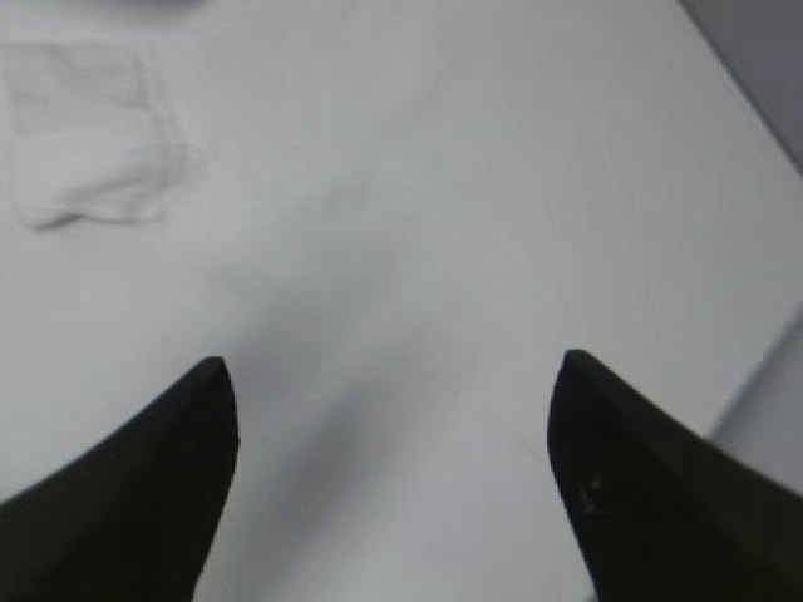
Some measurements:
Query: The flat wad sideways from the fingers: how far?
Options: 13.9 centimeters to the right | 13.9 centimeters to the left
Result: 13.9 centimeters to the left
Query: Is moving up or moving down in the wrist cam view what aims the gripper at the flat wad?
Options: up | down
Result: up
Query: How far forward until the jaws are level with the flat wad?
Options: 19.3 centimeters | 10.6 centimeters | 63.4 centimeters | 35.0 centimeters
Result: 19.3 centimeters
